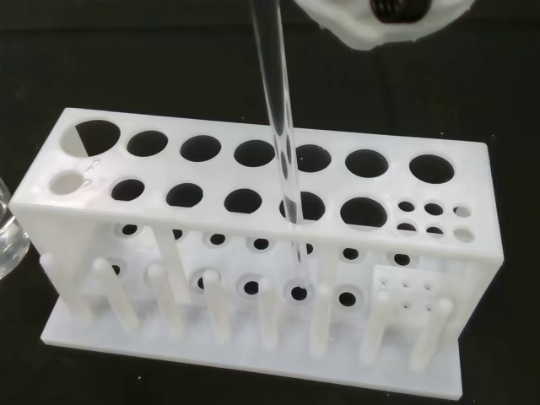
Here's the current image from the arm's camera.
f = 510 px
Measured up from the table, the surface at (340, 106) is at 0.0 cm.
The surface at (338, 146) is 9.0 cm above the table.
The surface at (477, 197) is 9.1 cm above the table.
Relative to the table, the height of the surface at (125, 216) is 9.0 cm.
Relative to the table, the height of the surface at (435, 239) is 9.1 cm.
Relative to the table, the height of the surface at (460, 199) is 9.1 cm.
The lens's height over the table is 28.1 cm.
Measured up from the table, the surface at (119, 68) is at 0.0 cm.
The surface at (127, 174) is 9.0 cm above the table.
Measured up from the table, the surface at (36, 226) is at 7.1 cm.
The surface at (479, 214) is 9.1 cm above the table.
